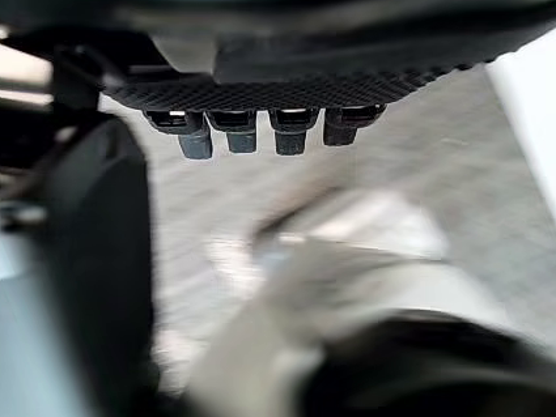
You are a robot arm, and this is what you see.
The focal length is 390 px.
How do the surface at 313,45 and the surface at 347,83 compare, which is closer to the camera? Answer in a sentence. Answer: When the surface at 313,45 and the surface at 347,83 are compared by distance to the camera, the closer is the surface at 313,45.
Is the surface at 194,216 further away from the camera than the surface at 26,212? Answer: Yes
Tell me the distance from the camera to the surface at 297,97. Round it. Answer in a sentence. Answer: The surface at 297,97 appears at a camera distance of 8cm.
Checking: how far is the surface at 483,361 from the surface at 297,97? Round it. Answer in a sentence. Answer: From the surface at 483,361 to the surface at 297,97 it is 7cm.
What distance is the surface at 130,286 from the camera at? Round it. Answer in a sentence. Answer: The distance between the lens and the surface at 130,286 is 7cm.
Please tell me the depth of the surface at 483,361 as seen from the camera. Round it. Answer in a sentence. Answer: The camera sees the surface at 483,361 at a depth of 9cm.
